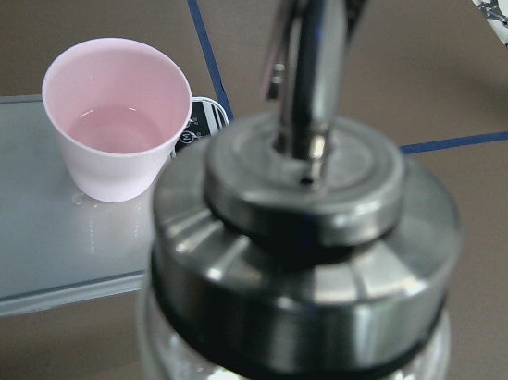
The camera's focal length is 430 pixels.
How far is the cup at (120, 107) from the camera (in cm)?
24.9
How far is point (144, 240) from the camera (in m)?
0.276
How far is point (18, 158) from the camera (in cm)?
28.0
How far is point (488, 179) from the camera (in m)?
0.428
